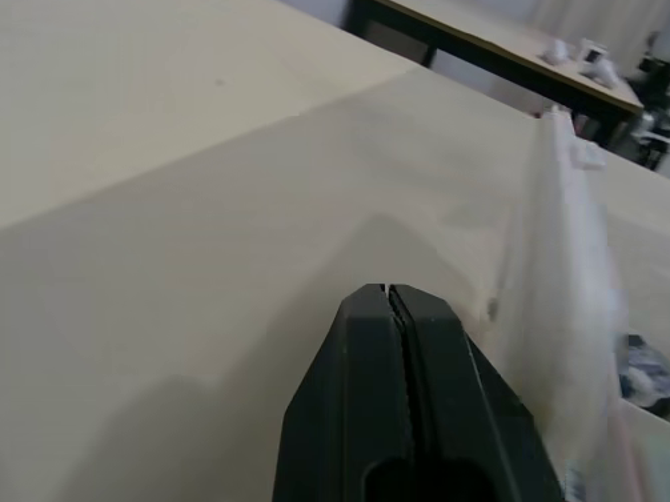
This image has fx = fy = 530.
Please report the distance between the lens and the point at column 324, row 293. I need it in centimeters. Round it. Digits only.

22

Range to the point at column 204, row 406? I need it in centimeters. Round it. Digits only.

15

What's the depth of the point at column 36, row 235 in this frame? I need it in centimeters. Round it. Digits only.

19

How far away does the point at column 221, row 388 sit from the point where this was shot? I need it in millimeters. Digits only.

159

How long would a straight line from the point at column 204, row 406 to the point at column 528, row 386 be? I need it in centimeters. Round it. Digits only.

10

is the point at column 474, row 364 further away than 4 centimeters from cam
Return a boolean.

true

